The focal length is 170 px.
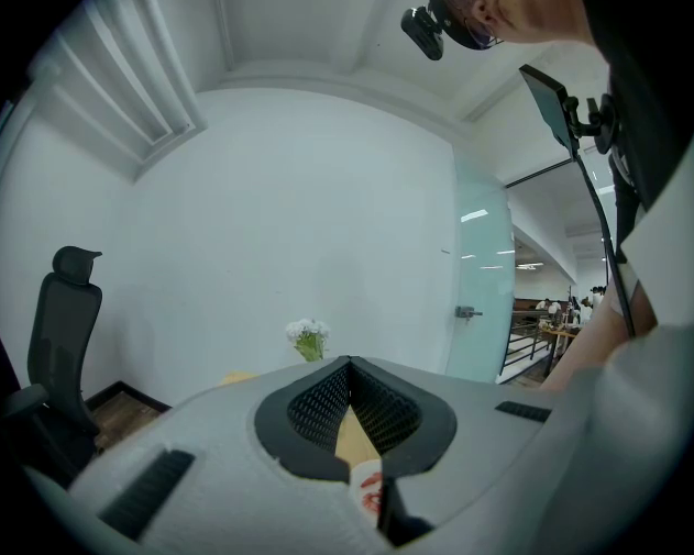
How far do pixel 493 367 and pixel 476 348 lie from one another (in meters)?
0.42

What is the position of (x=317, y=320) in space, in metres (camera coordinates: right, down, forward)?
(-0.159, 0.231, 0.869)

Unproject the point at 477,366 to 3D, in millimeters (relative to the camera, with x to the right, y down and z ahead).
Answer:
(1078, 741, 1064)

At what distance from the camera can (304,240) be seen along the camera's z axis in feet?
2.84

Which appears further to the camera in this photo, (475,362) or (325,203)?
(475,362)

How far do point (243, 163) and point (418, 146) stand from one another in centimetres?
127.9

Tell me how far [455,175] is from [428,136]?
443 mm

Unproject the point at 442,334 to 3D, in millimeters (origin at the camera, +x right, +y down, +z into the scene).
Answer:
(679, 409, 1051)

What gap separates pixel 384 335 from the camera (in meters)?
0.95

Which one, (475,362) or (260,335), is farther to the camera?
(475,362)

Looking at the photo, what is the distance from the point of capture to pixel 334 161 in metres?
0.91

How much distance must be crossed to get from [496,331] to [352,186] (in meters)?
1.64

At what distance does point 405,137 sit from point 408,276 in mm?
1102

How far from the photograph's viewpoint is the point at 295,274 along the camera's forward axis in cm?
85.1

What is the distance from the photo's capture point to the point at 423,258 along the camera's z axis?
1027mm

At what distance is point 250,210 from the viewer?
801 millimetres

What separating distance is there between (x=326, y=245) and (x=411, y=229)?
566 mm

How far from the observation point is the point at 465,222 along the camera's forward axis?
3.462 feet

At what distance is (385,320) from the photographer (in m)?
0.95

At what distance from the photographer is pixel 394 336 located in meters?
0.97
